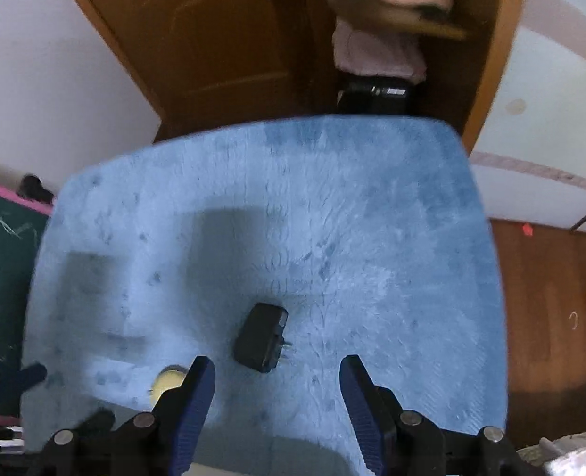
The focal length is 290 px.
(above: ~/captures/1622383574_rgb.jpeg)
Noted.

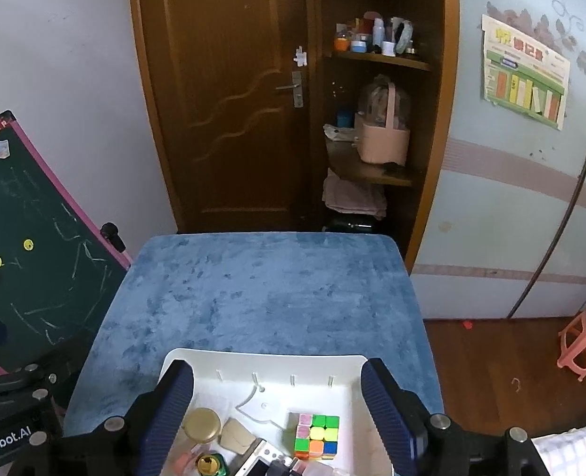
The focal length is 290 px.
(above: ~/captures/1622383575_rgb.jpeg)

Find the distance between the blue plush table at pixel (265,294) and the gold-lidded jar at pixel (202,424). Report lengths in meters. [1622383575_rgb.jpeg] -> 0.291 meters
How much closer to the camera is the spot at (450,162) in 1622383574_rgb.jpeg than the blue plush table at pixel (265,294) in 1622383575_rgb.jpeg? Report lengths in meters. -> 0.268 meters
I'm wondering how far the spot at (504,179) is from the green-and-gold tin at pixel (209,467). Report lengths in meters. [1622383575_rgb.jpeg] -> 1.124 meters
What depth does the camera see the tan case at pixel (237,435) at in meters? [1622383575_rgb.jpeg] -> 0.319 meters
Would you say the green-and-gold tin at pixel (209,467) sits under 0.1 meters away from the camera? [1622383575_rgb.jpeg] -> no
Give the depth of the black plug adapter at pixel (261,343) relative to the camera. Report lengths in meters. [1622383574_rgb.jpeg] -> 0.226 meters
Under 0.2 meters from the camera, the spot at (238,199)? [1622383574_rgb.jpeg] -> no
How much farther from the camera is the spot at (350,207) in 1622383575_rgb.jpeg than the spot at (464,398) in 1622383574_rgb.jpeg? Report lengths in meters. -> 1.007 meters
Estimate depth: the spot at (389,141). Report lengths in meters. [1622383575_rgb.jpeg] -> 0.939 meters
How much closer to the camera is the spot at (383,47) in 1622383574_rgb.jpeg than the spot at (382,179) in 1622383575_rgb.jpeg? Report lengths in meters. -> 0.224 meters
